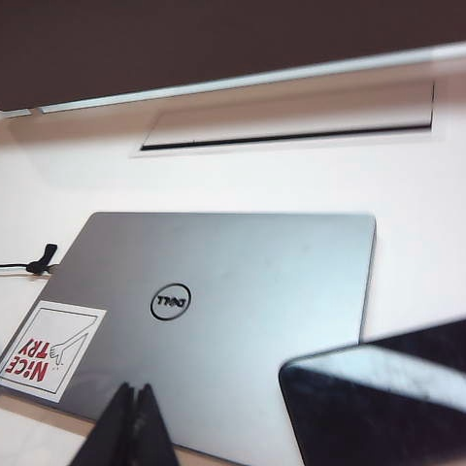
If the robot must leave behind whichever item appears nearer the top of the photo, which of the phone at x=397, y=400 or the silver Dell laptop does it take?
the phone
Turn this photo upside down. Is the phone then to the right or left of the gripper?
left
If each object's y is its pixel distance from the top edge of the image, which is nearer zero, the phone or the silver Dell laptop?
the silver Dell laptop
Suppose a tracker confused the two and placed the silver Dell laptop at the phone's location. In the image, is its error toward the left or right?
right
